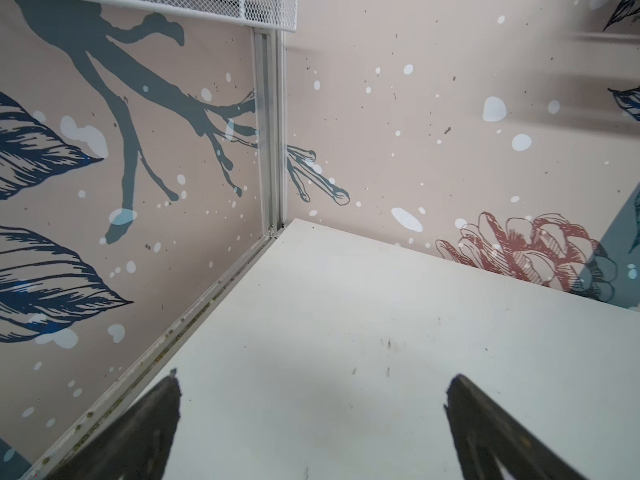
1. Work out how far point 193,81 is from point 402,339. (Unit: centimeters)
Approximately 41.2 cm.
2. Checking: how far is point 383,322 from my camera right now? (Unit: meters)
Approximately 0.377 m.
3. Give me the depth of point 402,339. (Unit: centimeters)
Approximately 35.9 cm.
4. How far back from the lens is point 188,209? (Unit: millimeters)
Approximately 381 mm.
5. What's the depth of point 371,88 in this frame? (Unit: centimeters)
Approximately 43.2 cm.
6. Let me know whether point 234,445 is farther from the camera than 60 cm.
No.
